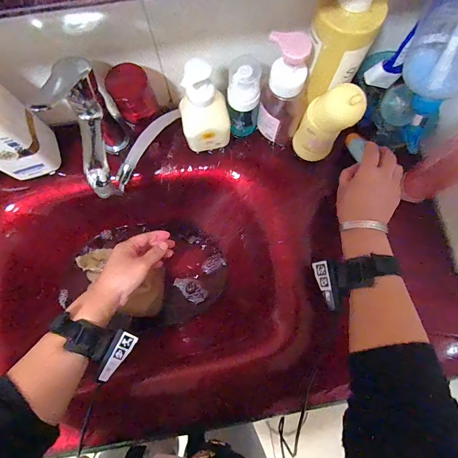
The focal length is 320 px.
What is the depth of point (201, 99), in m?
0.416
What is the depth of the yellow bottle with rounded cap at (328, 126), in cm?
43.4
